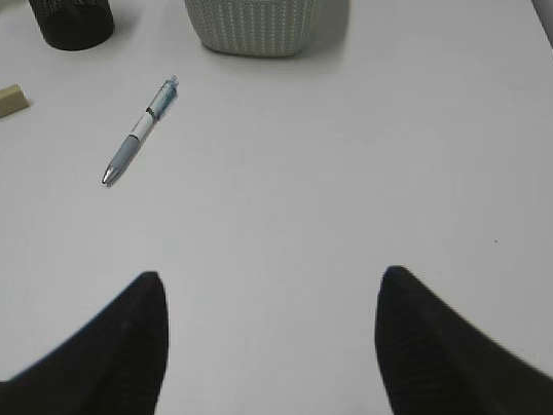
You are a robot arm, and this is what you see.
distance camera the spot at pixel x=99, y=92
Measure in inches. Roughly is fine. -> 20 in
At what distance from the camera does the spot at pixel x=512, y=73 appear? Measure in inches. Roughly is fine. -> 21 in
How much further from the camera does the spot at pixel x=77, y=139 appear to be than the spot at pixel x=81, y=300? Measure in inches. Roughly is fine. -> 4 in
Where along the depth axis is the spot at pixel x=287, y=96, counting from the camera? Measure in inches. Roughly is fine. -> 20 in
